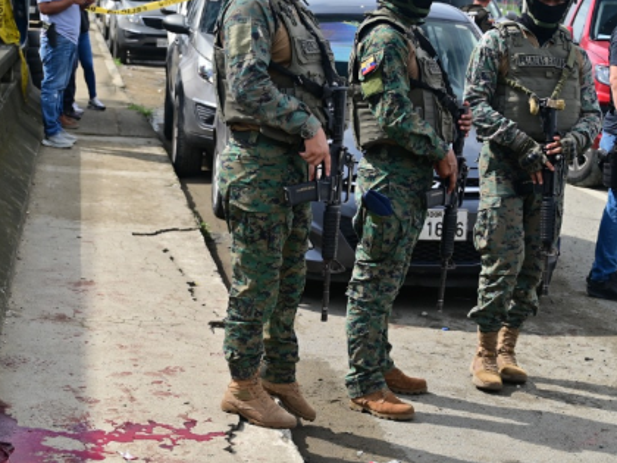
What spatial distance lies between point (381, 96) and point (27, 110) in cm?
732

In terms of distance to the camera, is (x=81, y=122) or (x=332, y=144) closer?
(x=332, y=144)

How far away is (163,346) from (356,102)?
1365mm

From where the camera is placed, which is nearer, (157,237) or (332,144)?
(332,144)

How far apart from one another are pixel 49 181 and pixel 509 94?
442 centimetres

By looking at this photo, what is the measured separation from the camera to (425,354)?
6.35 m

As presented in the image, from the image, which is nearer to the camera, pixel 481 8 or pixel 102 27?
pixel 481 8

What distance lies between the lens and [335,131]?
498 centimetres

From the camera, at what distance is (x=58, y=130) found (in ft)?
36.5

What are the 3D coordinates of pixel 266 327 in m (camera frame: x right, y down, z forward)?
(-0.18, 0.40, 5.12)

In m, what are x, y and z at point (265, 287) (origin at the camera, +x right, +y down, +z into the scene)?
(-0.17, 0.22, 4.73)

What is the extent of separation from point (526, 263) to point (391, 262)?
3.52 feet

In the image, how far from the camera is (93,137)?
12.1 m

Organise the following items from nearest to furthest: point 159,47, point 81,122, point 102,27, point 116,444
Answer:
point 116,444 → point 81,122 → point 159,47 → point 102,27

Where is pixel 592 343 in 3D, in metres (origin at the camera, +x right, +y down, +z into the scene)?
(1.57, 0.62, 6.79)

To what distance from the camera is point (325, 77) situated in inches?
191

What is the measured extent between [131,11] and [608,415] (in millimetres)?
9748

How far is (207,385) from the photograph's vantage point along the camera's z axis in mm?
4934

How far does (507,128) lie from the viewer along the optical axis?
18.6 ft

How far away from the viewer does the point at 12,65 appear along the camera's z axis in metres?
11.3

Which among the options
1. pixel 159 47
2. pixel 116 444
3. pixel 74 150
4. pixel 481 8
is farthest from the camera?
pixel 159 47

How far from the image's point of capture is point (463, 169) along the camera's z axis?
535cm

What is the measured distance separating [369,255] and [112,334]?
1223 mm
